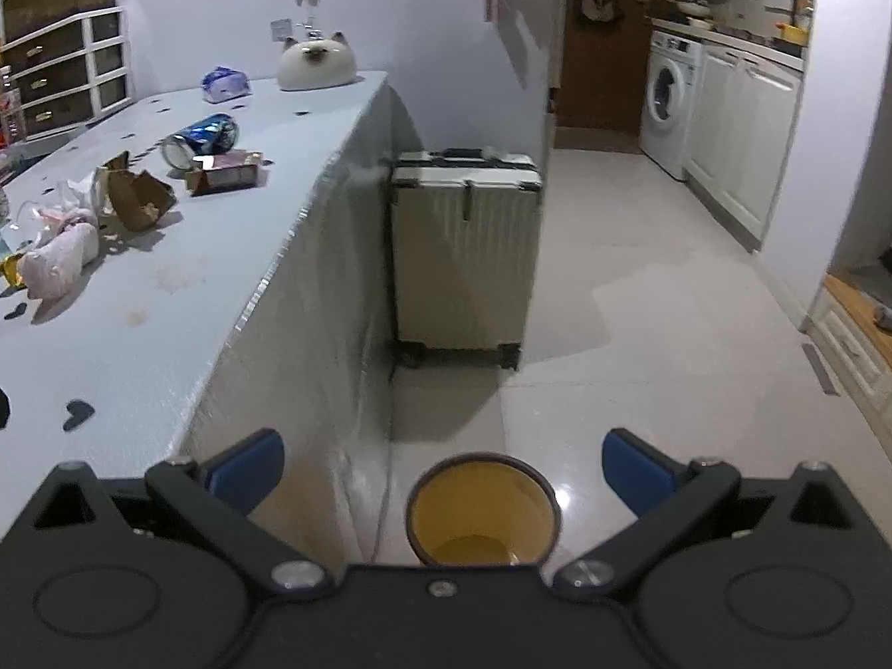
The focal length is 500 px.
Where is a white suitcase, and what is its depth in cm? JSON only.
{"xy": [467, 213], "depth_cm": 110.4}
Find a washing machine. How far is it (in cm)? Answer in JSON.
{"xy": [674, 75], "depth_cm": 237.5}
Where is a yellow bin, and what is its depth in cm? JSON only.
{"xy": [482, 507], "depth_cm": 89.1}
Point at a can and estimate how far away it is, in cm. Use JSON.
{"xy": [212, 135], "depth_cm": 55.5}
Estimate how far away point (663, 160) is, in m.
2.687
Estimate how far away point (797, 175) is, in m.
1.479
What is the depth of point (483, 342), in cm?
133.5
